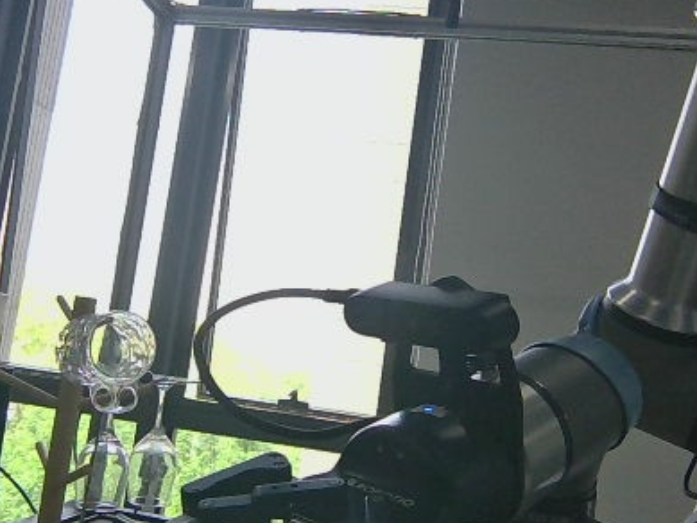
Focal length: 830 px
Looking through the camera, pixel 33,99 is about 330 cm away.
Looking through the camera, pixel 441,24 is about 147 cm away.
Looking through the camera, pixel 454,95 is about 258 cm away.
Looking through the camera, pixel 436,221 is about 253 cm away.
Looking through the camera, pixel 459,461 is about 39 cm away.
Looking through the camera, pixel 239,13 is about 154 cm away.
